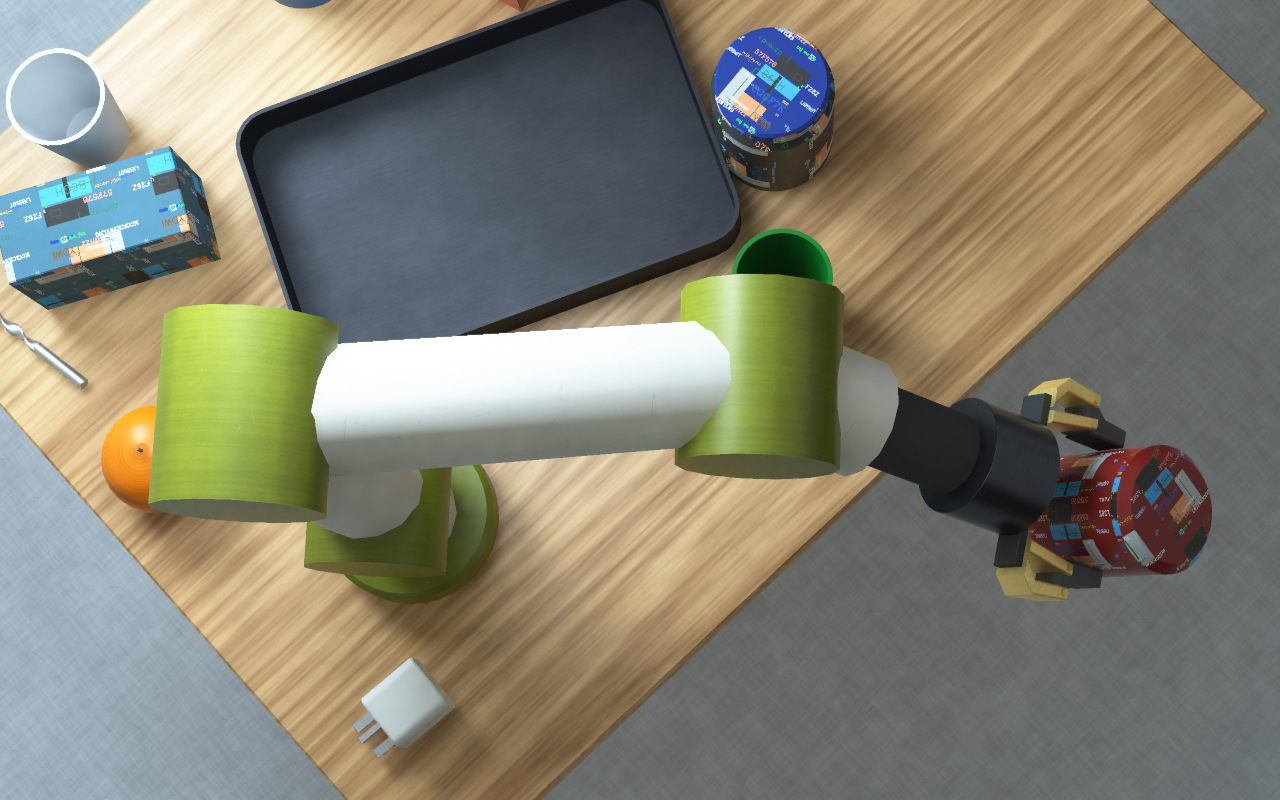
How far does the cup @ (66, 107) lie from the point of view of this shot? Report lengths in metres. Round it. -> 1.5
How far does point (66, 506) lie from the point of view of this shot? Report lengths in metres. Round it. -> 2.2
How far does the jar @ (1128, 511) lie from the point of view of this shot? Report lengths in metres. Round it. -> 1.3
How far does the tray @ (492, 176) lie from the point of view of this shot? Report lengths in metres. Round it. -> 1.5
How far does the box @ (106, 229) lie from the point of view of this shot? Report lengths in metres. Round it. -> 1.5
How far does point (745, 134) lie from the point of view of this shot? Report lengths in metres. Round it. -> 1.4
